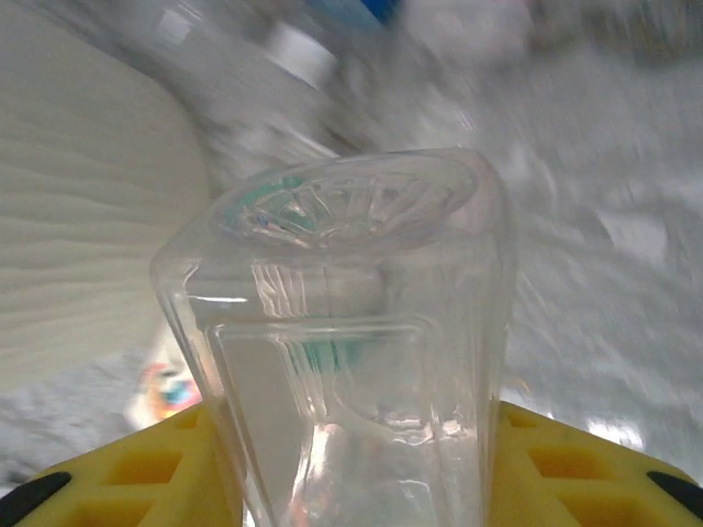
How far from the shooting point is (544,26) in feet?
0.740

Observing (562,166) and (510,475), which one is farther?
(562,166)

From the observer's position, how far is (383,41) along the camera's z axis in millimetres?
255

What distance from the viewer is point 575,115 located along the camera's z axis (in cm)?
22.3

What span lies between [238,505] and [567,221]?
0.217 meters

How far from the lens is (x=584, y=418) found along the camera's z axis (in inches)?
9.00

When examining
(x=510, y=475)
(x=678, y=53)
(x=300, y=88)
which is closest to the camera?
(x=510, y=475)

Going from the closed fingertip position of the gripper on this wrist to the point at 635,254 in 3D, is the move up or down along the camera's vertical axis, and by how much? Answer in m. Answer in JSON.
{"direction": "up", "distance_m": 0.040}

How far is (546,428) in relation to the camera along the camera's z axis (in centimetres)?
7.6

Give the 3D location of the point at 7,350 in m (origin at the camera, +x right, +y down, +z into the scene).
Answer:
(-0.162, 0.041, 0.199)

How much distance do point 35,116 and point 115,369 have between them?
224 mm

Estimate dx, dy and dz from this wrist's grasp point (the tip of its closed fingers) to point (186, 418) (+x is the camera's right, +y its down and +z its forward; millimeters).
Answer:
(-32, -6, -14)

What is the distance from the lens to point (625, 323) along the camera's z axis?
220 millimetres

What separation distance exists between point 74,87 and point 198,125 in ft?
0.318

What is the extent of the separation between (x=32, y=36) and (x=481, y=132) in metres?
0.234

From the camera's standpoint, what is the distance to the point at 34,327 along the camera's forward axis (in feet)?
0.674

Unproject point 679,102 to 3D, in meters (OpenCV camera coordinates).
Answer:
(0.159, -0.079, 0.207)

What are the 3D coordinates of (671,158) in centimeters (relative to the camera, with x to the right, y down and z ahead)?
(15.7, -5.2, 20.9)

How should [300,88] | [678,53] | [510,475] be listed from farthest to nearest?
[300,88] > [678,53] > [510,475]

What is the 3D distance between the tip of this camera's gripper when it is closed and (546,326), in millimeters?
174

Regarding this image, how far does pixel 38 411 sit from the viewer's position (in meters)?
0.381

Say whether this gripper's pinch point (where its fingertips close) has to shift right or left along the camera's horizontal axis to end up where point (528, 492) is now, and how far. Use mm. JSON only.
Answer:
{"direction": "right", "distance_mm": 22}

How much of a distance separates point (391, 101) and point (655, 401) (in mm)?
216

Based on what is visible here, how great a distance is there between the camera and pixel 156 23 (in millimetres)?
314

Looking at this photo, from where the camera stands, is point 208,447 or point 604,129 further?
point 604,129

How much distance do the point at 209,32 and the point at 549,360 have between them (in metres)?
0.306

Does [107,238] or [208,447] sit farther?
[107,238]
